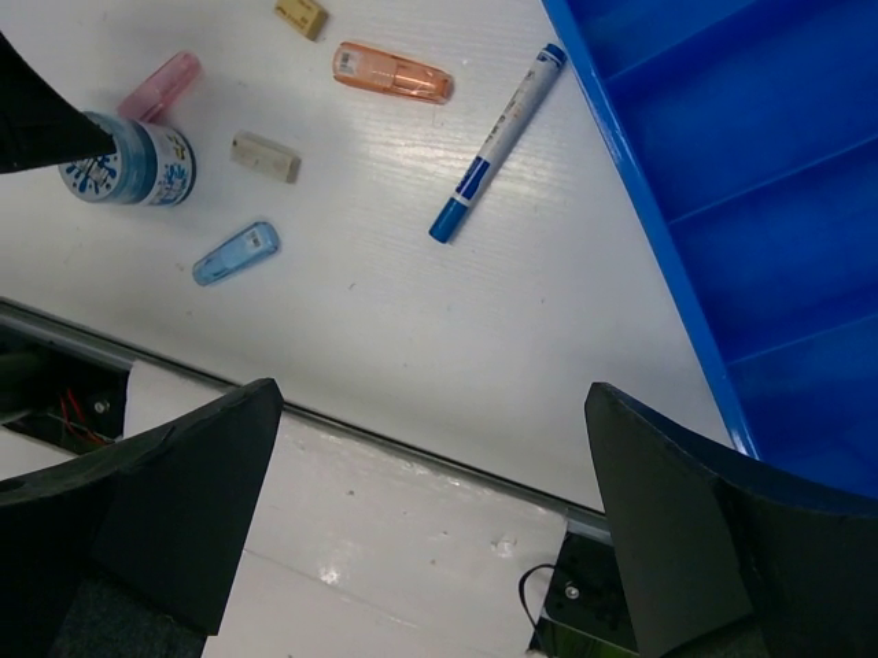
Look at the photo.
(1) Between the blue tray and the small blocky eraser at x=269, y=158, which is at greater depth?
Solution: The small blocky eraser.
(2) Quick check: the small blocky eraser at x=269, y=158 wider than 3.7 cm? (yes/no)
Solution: No.
